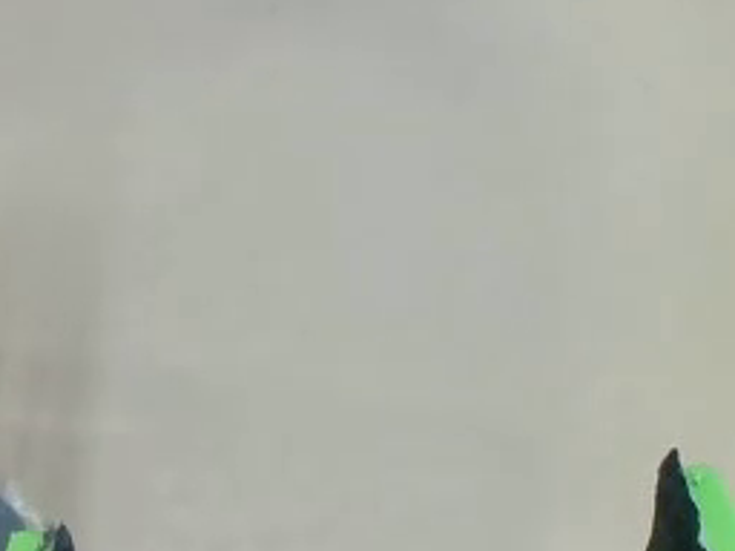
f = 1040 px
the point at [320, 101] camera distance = 32 cm.
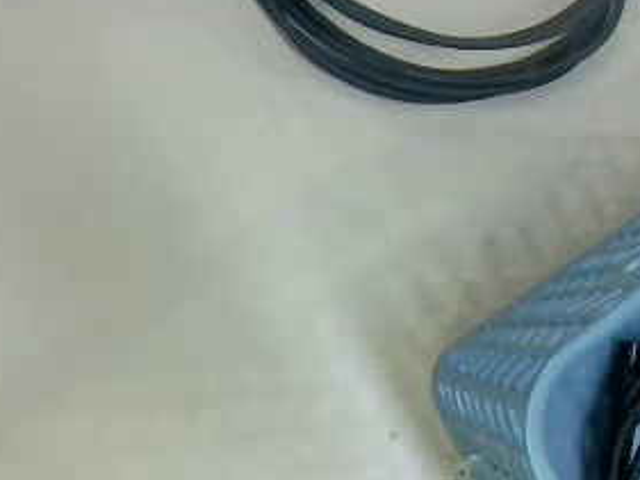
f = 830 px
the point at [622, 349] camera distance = 33 cm.
